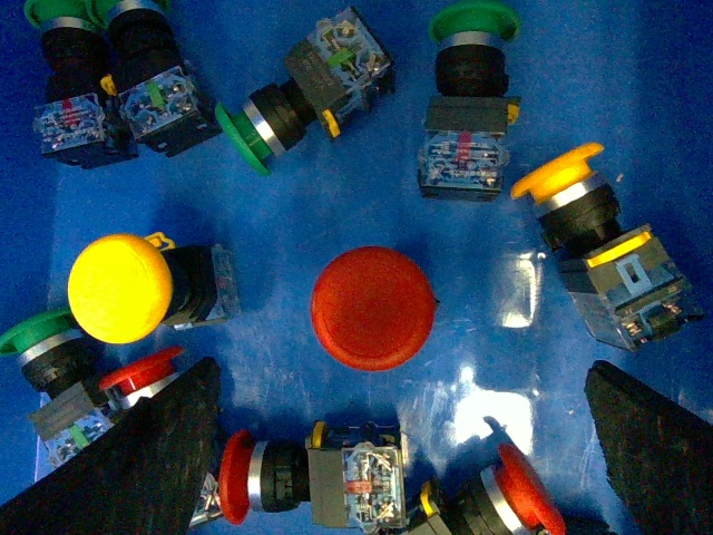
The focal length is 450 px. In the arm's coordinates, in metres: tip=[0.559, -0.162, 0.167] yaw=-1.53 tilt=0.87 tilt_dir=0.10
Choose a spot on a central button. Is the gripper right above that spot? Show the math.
Central button: at (371, 307)
Where the gripper would land: (387, 400)
Offset right in the image: about -0.006 m
Offset up in the image: about 0.022 m
Image right, in the arm's axes = (cos(yaw), sin(yaw)) = (cos(-1.53), sin(-1.53)) = (0.041, -0.999)
Image up, in the arm's axes = (-sin(yaw), cos(yaw)) = (0.999, 0.041)
Move = offset right * image right + offset up * image up = -0.006 * (0.041, -0.999) + 0.022 * (0.999, 0.041) = (0.022, 0.007) m
Target = tip + move = (0.559, -0.162) + (0.022, 0.007) = (0.581, -0.155) m
Length of the move = sqrt(0.022^2 + 0.007^2) = 0.023 m
Lined up (within 0.02 m)? 0.023 >= 0.02, so no
